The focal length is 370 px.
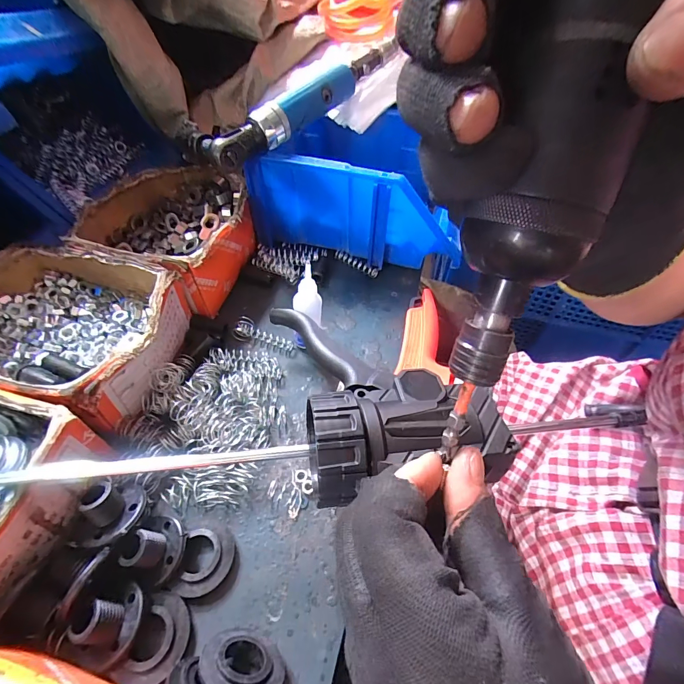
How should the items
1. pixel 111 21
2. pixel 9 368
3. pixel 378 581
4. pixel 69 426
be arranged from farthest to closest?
1. pixel 111 21
2. pixel 9 368
3. pixel 69 426
4. pixel 378 581

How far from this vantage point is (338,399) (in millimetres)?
225

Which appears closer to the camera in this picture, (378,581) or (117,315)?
(378,581)

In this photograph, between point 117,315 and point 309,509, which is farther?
point 117,315

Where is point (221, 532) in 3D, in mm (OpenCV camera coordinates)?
(-83, 132, 258)

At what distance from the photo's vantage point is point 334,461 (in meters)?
0.202

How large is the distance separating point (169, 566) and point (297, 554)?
8.2 centimetres

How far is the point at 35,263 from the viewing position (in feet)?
1.137

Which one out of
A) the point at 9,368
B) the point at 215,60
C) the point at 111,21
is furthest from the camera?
the point at 215,60

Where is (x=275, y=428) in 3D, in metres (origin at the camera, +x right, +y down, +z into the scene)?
(-0.055, 0.072, 0.311)

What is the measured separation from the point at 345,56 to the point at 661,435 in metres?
0.515

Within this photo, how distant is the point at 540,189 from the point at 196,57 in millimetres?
591

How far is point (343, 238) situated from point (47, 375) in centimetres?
30.6

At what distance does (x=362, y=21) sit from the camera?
0.443 meters

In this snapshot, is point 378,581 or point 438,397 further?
point 438,397

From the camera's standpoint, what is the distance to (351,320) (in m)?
0.388

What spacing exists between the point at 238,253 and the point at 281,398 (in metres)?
0.170

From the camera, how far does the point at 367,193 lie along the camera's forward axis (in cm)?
35.9

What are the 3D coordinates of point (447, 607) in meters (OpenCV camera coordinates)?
(0.030, 0.075, 0.105)

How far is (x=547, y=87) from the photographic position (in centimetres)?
9.7

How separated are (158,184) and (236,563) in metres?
0.405

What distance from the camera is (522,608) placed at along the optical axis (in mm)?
117

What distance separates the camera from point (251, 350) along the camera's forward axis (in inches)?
14.21
